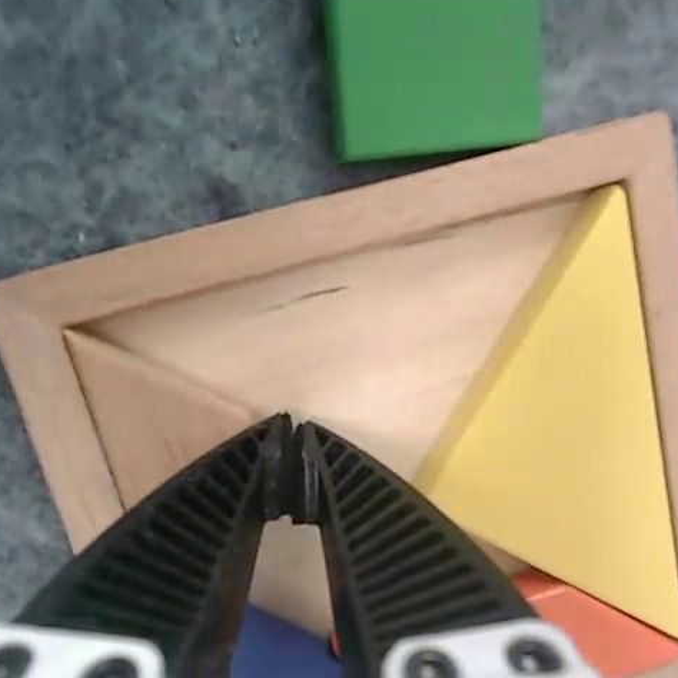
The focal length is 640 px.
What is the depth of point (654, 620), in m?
0.136
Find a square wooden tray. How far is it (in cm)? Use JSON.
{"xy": [312, 228], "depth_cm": 11.3}
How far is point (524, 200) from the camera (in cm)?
11.9
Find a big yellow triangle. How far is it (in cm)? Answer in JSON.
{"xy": [568, 449], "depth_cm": 12.5}
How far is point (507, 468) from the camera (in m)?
0.124
